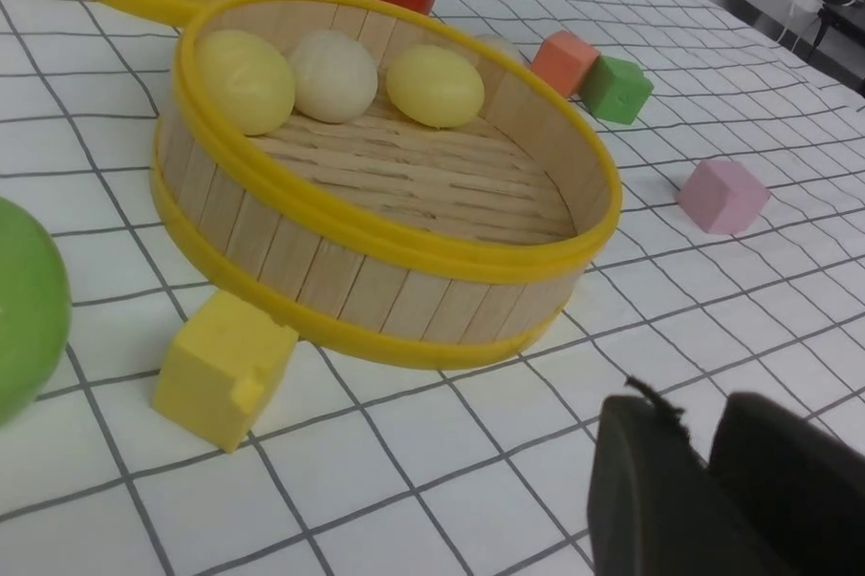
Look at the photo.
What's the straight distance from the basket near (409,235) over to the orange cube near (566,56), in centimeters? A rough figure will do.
35

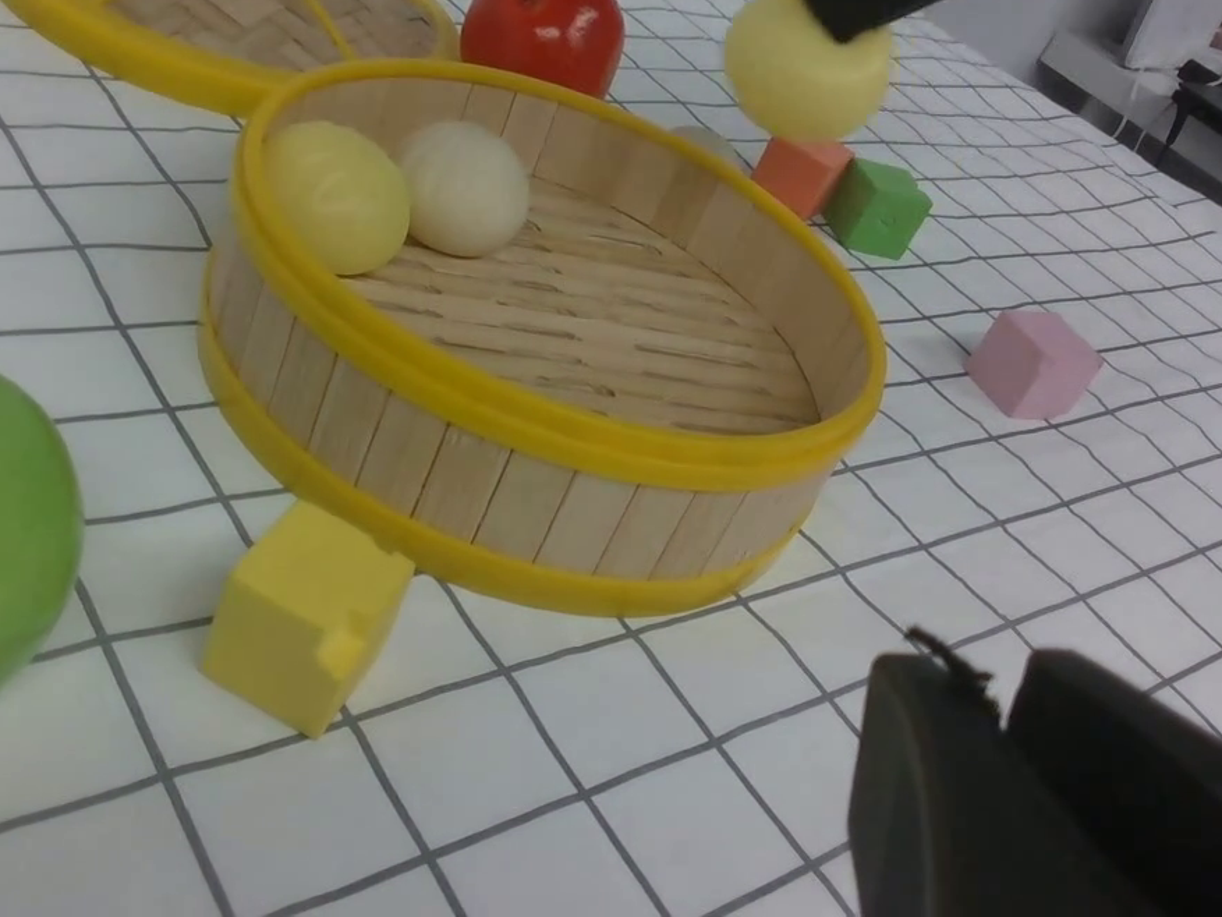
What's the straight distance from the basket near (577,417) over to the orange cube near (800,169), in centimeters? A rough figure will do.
35

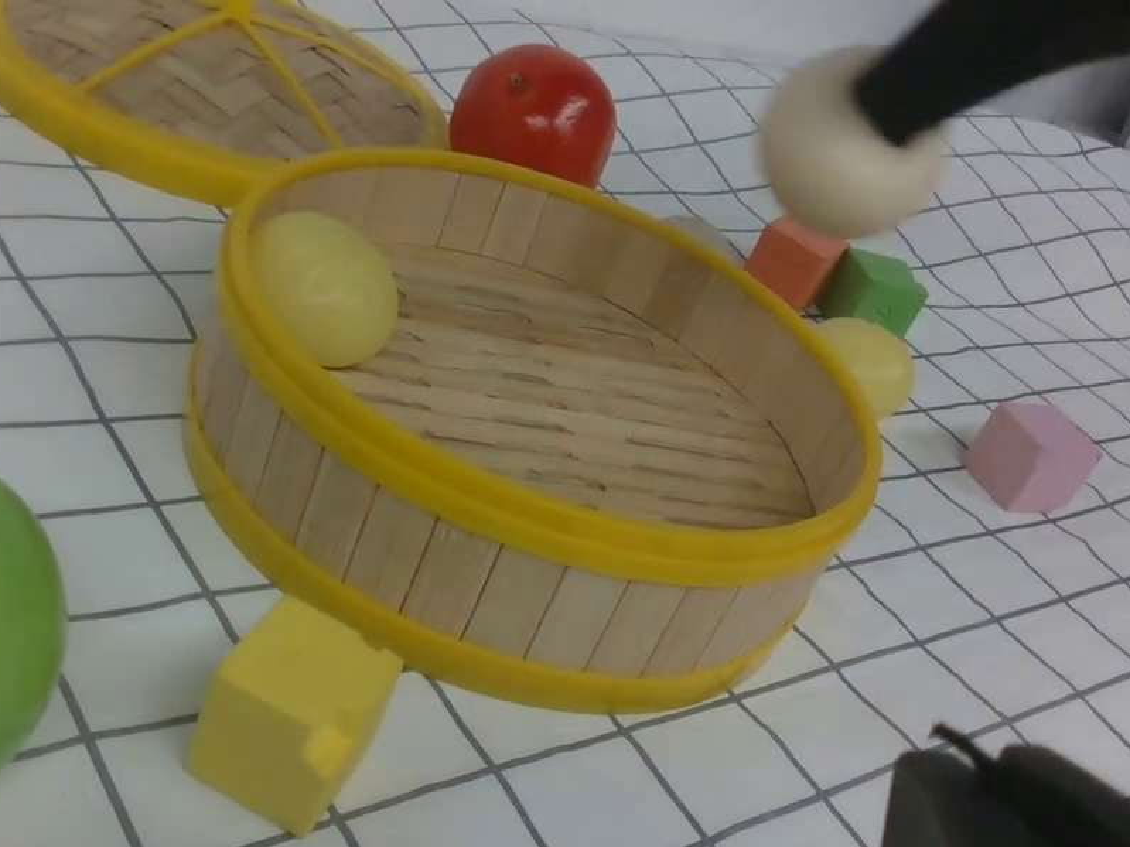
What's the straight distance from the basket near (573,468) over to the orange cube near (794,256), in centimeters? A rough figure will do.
27

